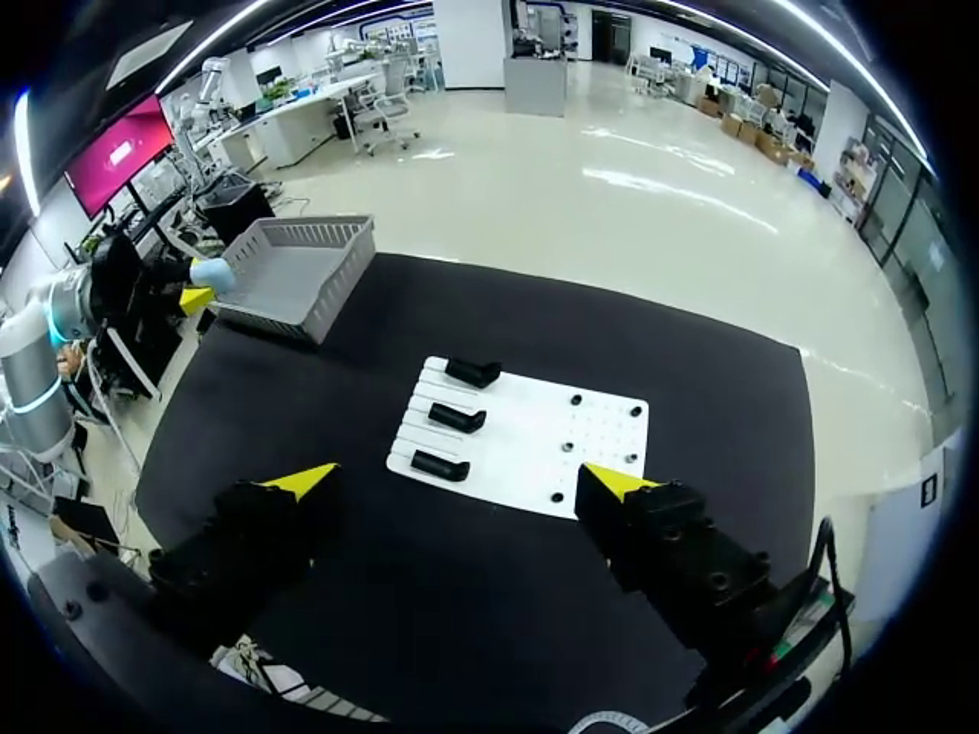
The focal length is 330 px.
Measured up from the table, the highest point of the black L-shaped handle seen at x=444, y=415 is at 36 mm.
